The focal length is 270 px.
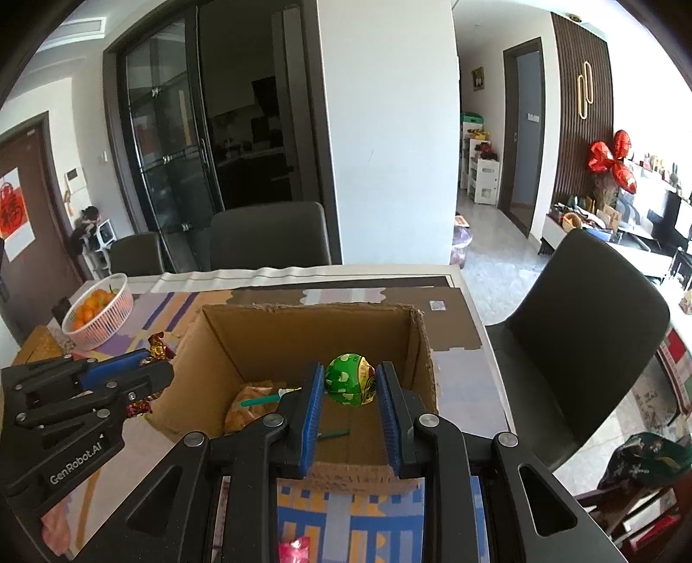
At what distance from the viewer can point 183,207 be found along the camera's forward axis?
4.920ft

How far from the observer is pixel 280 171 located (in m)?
3.027

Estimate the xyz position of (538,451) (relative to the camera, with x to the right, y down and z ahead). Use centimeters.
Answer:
(42.1, 34.1, 41.2)

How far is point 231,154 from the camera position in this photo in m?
3.047

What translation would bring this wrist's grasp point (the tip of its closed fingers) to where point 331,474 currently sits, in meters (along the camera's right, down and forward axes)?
(-0.013, 0.078, 0.017)

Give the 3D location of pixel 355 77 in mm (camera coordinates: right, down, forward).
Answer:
(25, -970, 875)

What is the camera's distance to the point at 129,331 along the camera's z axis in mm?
477

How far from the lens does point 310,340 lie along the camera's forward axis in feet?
0.922

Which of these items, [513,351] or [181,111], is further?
[181,111]

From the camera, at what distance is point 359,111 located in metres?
0.981

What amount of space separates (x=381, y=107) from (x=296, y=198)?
78.9 cm

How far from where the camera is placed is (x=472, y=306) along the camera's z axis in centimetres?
46.5

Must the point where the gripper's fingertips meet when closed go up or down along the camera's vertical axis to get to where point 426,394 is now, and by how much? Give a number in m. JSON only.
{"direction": "down", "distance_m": 0.037}

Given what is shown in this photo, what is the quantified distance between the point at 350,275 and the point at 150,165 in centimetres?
178.1

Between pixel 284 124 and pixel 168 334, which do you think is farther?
pixel 284 124

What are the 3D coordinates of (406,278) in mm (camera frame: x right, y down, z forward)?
(118, -41, 551)

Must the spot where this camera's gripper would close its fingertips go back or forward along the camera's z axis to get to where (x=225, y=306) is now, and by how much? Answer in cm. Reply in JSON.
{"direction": "forward", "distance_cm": 13.7}

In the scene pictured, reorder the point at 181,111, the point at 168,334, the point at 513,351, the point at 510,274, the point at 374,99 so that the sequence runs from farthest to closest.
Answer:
the point at 510,274
the point at 181,111
the point at 374,99
the point at 513,351
the point at 168,334

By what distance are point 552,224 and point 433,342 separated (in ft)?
6.971

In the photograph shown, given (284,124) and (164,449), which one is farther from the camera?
(284,124)

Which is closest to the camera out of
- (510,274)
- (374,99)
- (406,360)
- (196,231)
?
(406,360)

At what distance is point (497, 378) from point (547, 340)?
35.4 cm

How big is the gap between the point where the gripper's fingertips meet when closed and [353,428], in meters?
0.205

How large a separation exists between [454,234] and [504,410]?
1711 mm

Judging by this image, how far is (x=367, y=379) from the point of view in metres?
0.121

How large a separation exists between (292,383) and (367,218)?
1.113 metres

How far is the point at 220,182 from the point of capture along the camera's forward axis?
1.395m
